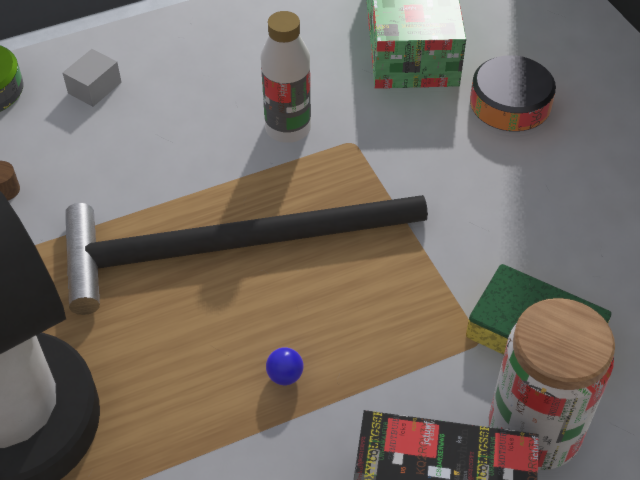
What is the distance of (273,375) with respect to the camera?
2.820 feet

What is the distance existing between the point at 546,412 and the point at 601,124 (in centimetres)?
41.9

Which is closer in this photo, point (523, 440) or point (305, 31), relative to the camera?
point (523, 440)

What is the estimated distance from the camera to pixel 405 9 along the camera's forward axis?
3.548 feet

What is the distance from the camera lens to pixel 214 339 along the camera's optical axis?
2.976ft

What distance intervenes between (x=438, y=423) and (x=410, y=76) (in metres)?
0.444

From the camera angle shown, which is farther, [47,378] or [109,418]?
[109,418]

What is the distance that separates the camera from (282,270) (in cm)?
95.3

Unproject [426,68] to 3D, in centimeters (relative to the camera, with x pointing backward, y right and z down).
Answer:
(-108.2, 11.2, -18.0)

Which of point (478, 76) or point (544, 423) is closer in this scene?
point (544, 423)

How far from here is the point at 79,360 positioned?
2.800ft

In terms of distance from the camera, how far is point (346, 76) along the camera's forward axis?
111.5cm

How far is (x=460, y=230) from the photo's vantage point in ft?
3.222

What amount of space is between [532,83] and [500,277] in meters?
0.251

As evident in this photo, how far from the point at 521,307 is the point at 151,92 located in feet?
1.526

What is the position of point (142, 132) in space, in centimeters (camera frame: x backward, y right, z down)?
(-106.4, -18.3, -11.1)

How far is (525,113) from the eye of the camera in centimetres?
103.7
